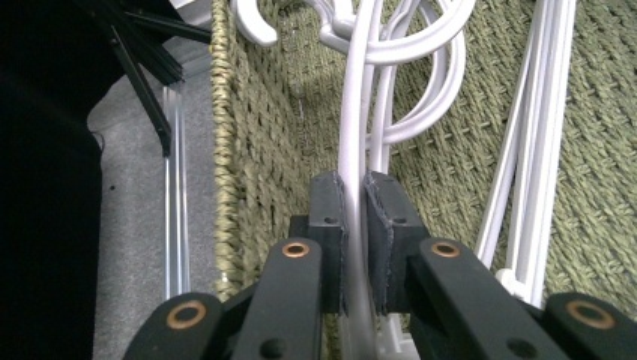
> Depth to the point at (196,15), please.
Depth: 138.2 centimetres.
> How far off is the point at (442,77) from the point at (528,138)?
The distance is about 6.3 centimetres.
> How far is the point at (484,147) from the point at (86,83)?
I get 136.2 centimetres.
> Roughly how much farther back than the point at (528,138) is the point at (172,228)?
Close to 85.3 centimetres.
